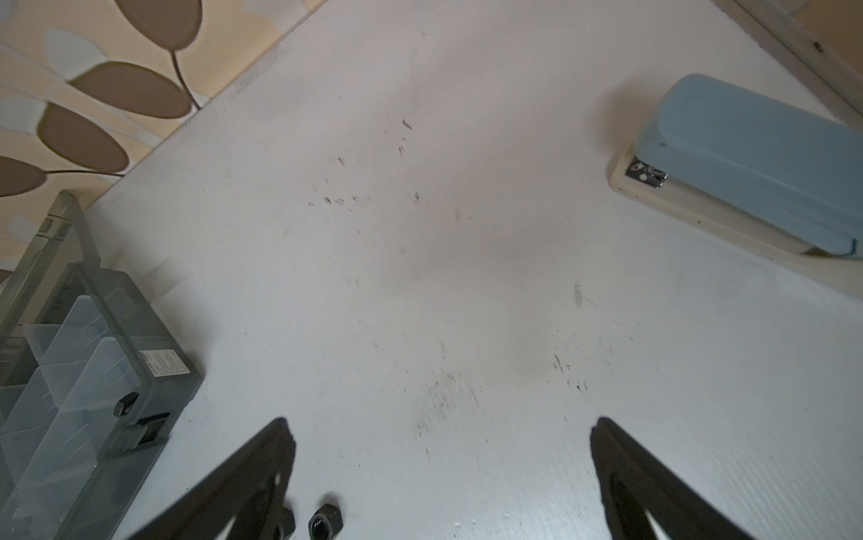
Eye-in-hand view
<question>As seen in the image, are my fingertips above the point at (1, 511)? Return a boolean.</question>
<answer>true</answer>
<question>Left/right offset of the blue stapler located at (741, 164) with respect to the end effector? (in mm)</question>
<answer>right 131 mm</answer>
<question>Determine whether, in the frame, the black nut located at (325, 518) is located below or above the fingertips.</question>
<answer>below</answer>
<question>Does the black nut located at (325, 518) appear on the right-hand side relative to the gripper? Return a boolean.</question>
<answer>false</answer>
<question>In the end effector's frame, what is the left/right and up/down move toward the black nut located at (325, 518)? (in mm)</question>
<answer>left 83 mm, down 161 mm</answer>
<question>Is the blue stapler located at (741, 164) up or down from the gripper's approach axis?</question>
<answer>up</answer>
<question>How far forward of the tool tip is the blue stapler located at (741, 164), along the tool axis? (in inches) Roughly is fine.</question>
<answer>approximately 3 in</answer>
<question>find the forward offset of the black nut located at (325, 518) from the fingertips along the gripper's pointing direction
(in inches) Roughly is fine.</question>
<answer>approximately 2 in</answer>
